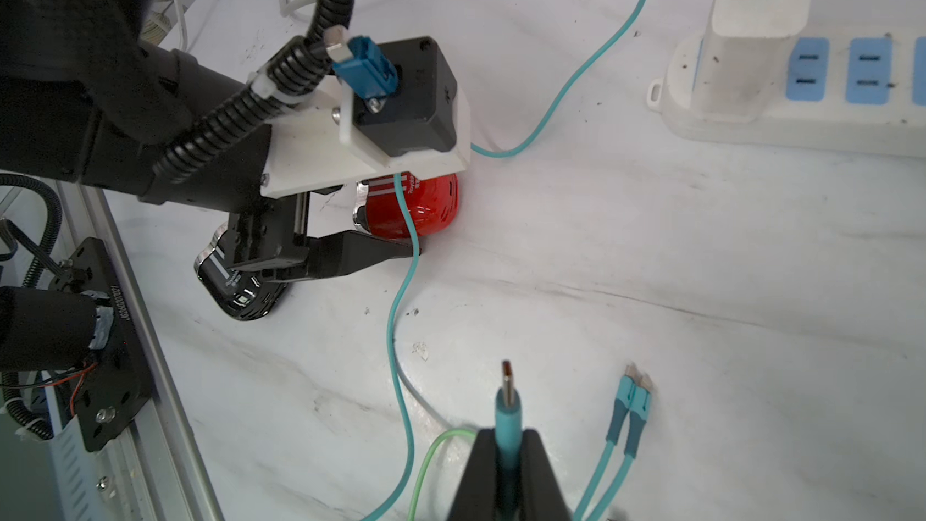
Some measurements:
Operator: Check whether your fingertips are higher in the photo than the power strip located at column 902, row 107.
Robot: No
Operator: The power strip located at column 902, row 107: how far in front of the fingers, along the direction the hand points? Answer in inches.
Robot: 4.5 inches
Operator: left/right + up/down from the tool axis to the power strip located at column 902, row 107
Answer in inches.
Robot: Right: 6.9 inches, up: 2.6 inches
